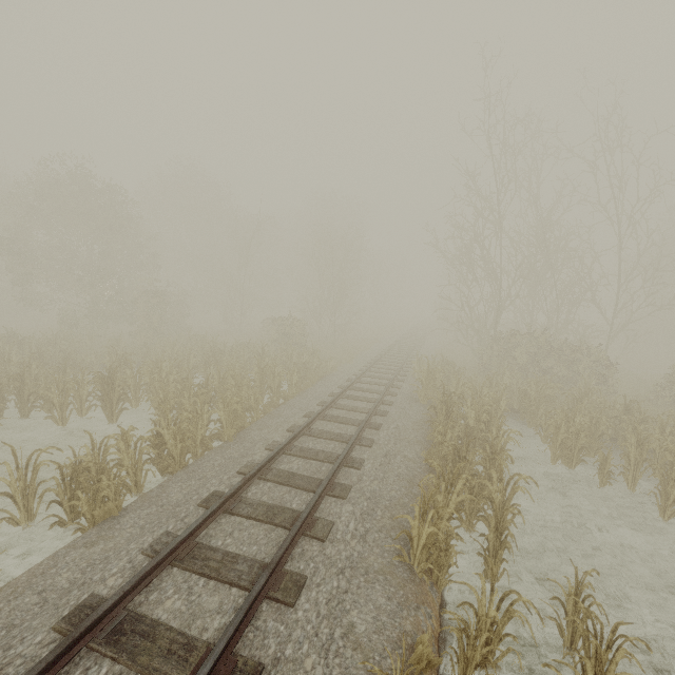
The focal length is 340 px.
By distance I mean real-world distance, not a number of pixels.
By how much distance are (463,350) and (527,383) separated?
13977 mm

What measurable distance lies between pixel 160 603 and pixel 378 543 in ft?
10.8

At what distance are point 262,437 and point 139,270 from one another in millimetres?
22781

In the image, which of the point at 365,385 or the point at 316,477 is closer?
the point at 316,477

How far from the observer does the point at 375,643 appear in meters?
4.13

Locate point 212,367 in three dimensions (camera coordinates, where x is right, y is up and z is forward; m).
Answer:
(-5.54, -1.33, 14.95)

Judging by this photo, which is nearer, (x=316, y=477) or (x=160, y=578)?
(x=160, y=578)

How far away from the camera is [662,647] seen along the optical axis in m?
5.07

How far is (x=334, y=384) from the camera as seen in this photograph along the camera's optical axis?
15.1m

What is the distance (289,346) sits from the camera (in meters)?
18.2

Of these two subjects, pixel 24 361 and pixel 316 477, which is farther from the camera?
pixel 24 361

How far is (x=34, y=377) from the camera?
1244 cm

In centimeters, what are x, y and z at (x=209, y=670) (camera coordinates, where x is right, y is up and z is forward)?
(-129, -336, 341)

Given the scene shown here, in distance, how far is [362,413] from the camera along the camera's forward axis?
11.5 m

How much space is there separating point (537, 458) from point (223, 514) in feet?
31.5

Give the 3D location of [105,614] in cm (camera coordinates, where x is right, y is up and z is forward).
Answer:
(-275, -329, 402)

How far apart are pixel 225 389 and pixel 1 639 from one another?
8.94 meters

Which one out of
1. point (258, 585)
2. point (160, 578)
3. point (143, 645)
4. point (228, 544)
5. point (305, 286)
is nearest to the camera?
point (143, 645)

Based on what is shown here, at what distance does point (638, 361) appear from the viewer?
27594 millimetres

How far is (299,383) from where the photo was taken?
52.0 feet

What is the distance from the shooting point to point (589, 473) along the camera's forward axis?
32.6ft

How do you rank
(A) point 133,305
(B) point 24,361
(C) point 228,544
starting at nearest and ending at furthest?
(C) point 228,544 < (B) point 24,361 < (A) point 133,305
